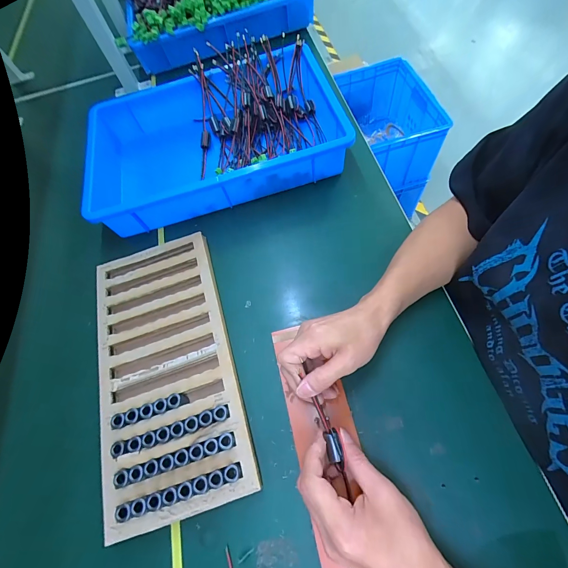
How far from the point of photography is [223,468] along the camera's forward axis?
1.086 ft

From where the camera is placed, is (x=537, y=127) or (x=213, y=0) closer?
(x=537, y=127)

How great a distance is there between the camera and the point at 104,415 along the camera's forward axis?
0.365 metres

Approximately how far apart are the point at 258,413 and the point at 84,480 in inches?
8.91

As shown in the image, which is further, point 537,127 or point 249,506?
point 249,506

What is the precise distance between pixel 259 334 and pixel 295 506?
0.657 feet

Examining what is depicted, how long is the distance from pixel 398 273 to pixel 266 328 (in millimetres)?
190

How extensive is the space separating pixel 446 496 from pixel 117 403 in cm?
39.0

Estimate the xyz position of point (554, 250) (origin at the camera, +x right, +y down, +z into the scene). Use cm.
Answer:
(21.3, -2.7, 23.7)

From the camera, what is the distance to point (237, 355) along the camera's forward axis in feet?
1.333

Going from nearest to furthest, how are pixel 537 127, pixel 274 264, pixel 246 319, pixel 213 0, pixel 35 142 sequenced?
pixel 537 127
pixel 246 319
pixel 274 264
pixel 213 0
pixel 35 142

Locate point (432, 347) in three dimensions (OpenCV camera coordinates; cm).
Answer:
(18.8, 8.0, 38.0)

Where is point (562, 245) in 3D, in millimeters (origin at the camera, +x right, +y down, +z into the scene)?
(214, -30, 230)

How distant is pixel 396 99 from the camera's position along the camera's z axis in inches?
43.51

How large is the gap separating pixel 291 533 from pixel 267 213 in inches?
16.70

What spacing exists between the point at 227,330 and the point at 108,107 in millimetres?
470

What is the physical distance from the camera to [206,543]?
12.67 inches

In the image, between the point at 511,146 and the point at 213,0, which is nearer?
the point at 511,146

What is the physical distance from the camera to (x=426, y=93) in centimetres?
94.6

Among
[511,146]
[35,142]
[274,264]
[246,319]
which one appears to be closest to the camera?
[511,146]

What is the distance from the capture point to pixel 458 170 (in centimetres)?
38.3

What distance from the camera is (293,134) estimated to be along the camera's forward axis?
1.736 ft

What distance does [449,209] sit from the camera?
1.255 ft
